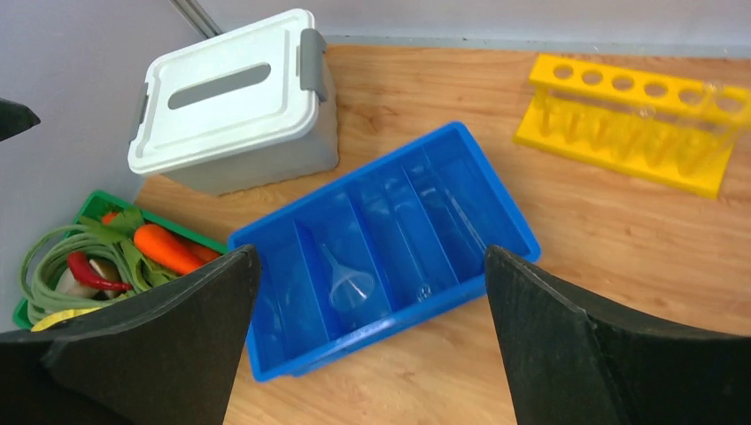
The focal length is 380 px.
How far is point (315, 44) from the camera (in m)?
0.50
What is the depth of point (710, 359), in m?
0.05
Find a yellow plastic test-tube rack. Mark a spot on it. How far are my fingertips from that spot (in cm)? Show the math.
Where the fingertips would meet: pixel (356, 256), depth ≈ 14.9 cm
Yellow plastic test-tube rack: pixel (630, 124), depth ≈ 43.3 cm
Ahead = object depth - fingertip depth = 43.3 - 14.9 = 28.4 cm
Right of the fingertips ≈ 30.3 cm
Down from the fingertips ≈ -11.7 cm
Total distance = √(ahead² + right² + down²) = √(28.4² + 30.3² + (-11.7)²) = 43.1 cm
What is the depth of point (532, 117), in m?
0.52
